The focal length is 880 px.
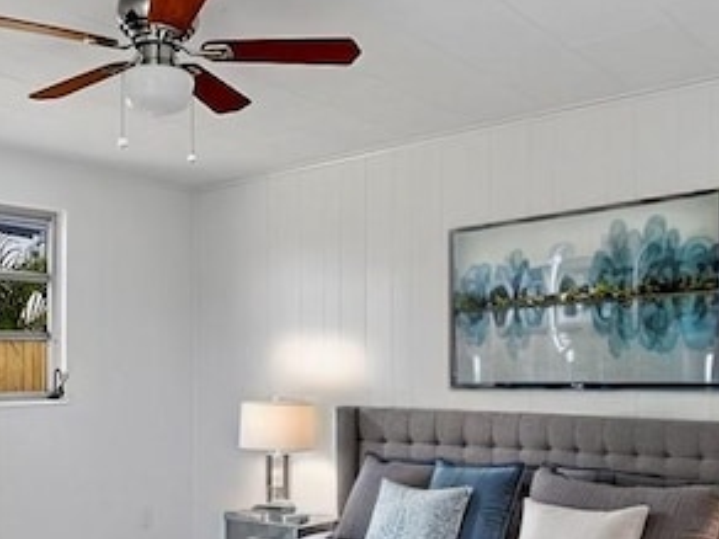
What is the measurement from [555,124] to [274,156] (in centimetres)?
157

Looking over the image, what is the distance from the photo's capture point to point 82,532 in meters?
5.02

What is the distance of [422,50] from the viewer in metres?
3.48

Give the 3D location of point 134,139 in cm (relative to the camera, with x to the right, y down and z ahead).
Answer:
(-119, -68, 462)

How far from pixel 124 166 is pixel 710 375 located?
3399mm

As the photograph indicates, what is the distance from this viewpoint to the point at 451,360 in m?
4.59

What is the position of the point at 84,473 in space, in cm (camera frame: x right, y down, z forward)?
(-165, 123, 508)

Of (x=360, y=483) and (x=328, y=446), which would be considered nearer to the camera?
(x=360, y=483)

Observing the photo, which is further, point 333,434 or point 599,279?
point 333,434

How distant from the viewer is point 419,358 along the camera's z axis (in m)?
4.74

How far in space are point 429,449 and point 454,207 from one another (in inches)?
49.2

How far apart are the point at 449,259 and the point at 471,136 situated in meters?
0.63

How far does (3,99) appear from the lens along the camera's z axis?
3.90 metres

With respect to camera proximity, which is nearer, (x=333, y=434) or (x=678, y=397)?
(x=678, y=397)

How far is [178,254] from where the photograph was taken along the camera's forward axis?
5837 mm

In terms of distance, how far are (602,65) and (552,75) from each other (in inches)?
7.7

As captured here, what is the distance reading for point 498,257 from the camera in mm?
4472

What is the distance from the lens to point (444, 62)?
11.9 feet

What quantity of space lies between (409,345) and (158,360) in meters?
1.80

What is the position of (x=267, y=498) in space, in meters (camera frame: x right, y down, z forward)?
(-0.56, 1.39, 5.19)

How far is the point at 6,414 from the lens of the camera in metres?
4.69
